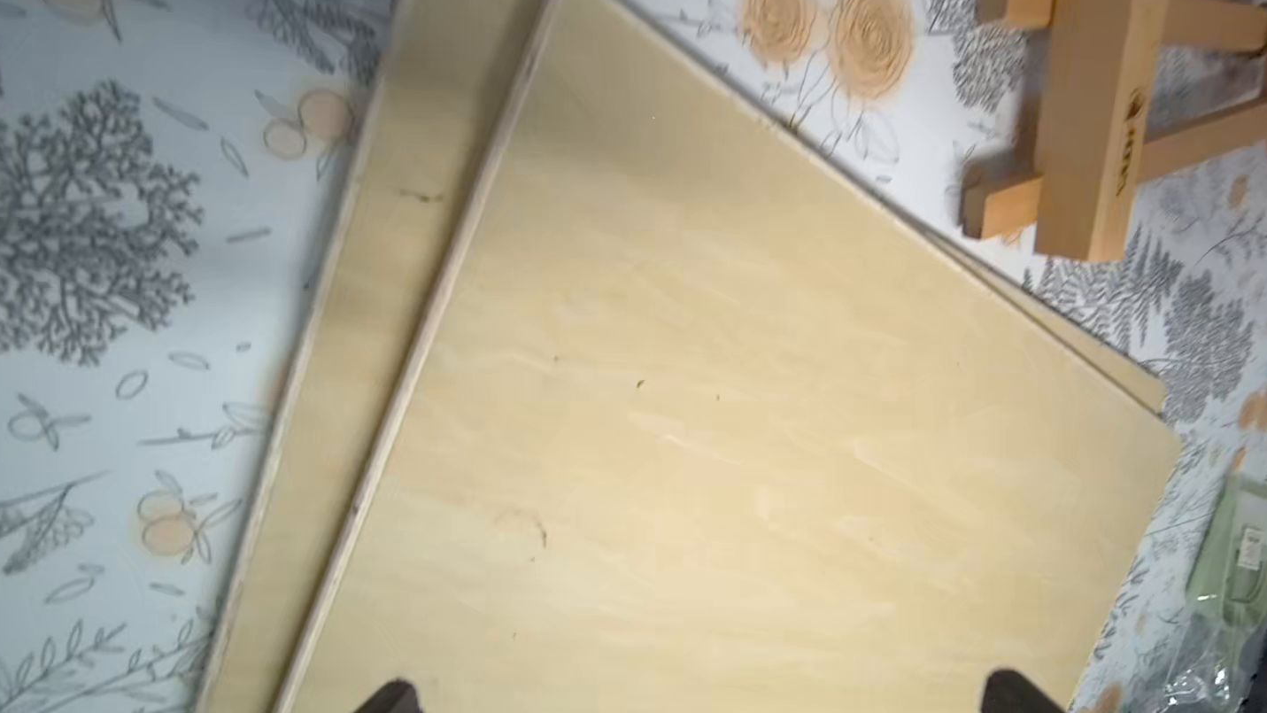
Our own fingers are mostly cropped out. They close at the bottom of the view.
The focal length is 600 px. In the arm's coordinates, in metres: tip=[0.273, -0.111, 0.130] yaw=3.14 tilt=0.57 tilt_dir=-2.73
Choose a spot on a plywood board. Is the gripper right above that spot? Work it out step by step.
Plywood board: at (757, 489)
Going straight down, the gripper lands at: (517, 457)
Error right in the picture ~ 0.090 m
Error up in the picture ~ -0.031 m
Picture right, in the arm's axes = (cos(yaw), sin(yaw)) = (cos(3.14), sin(3.14)) = (-1.000, 0.002)
Picture up, in the arm's axes = (-sin(yaw), cos(yaw)) = (-0.002, -1.000)
Move = error right * picture right + error up * picture up = 0.090 * (-1.000, 0.002) + (-0.031) * (-0.002, -1.000) = (-0.090, 0.031) m
Target = tip + move = (0.273, -0.111) + (-0.090, 0.031) = (0.183, -0.080) m
Distance to move = sqrt((-0.090)**2 + 0.031**2) = 0.095 m
Lined up (within 0.02 m)? 0.095 >= 0.02, so no
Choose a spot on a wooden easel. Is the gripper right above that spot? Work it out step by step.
Wooden easel: at (1111, 9)
Going straight down, the gripper lands at: (517, 457)
Error right in the picture ~ 0.221 m
Error up in the picture ~ 0.137 m
Picture right, in the arm's axes = (cos(yaw), sin(yaw)) = (cos(3.14), sin(3.14)) = (-1.000, 0.002)
Picture up, in the arm's axes = (-sin(yaw), cos(yaw)) = (-0.002, -1.000)
Move = error right * picture right + error up * picture up = 0.221 * (-1.000, 0.002) + 0.137 * (-0.002, -1.000) = (-0.221, -0.137) m
Target = tip + move = (0.273, -0.111) + (-0.221, -0.137) = (0.052, -0.248) m
Distance to move = sqrt((-0.221)**2 + (-0.137)**2) = 0.260 m
Lined up (within 0.02 m)? 0.260 >= 0.02, so no
